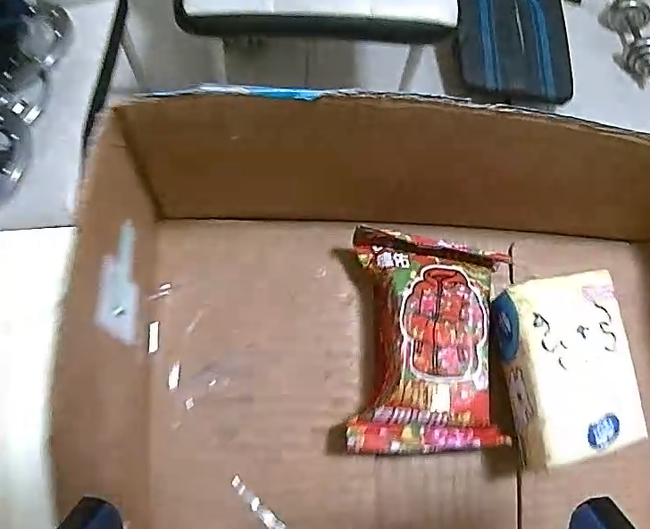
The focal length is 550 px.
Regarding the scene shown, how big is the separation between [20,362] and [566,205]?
31.5 cm

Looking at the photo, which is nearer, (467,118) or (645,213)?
(467,118)

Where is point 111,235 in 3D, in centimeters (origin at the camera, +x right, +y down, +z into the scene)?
(-8.9, -1.4, 21.8)

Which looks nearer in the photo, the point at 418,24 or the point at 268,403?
the point at 268,403

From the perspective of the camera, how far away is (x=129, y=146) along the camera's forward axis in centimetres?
23.1

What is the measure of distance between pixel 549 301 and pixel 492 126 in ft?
0.311

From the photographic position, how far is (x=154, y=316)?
0.277 m

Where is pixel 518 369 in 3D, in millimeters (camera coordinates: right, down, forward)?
(97, 51, 260)

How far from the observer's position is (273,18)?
2.451 ft

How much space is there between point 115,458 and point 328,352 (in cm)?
12.1

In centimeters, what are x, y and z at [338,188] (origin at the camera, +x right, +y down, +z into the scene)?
(0.7, -3.8, 27.1)

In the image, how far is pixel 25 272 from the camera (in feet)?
0.949

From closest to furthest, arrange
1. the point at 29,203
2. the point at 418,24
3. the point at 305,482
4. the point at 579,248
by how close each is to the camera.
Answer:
the point at 305,482
the point at 579,248
the point at 29,203
the point at 418,24

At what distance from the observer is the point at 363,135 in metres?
0.230

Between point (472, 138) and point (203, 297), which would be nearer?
point (472, 138)

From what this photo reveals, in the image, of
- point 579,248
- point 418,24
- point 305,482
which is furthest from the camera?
point 418,24

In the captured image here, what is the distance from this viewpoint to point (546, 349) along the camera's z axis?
0.253 metres

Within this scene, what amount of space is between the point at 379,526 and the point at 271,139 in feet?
0.644

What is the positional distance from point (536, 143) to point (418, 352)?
0.373 ft

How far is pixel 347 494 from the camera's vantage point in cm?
26.3

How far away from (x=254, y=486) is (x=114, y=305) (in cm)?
11.5

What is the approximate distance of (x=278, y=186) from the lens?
10.57 inches

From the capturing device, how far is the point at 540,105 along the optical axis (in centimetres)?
118.7
